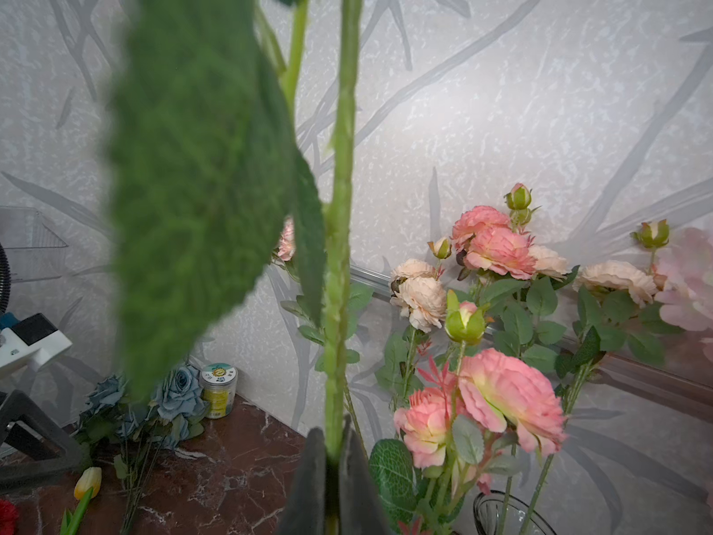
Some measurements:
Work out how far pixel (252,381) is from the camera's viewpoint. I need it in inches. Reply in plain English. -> About 30.0 inches.
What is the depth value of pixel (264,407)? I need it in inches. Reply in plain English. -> 28.9 inches from the camera.
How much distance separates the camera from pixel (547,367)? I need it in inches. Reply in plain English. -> Its depth is about 15.9 inches.
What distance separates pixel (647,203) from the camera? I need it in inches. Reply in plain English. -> 17.8 inches from the camera.
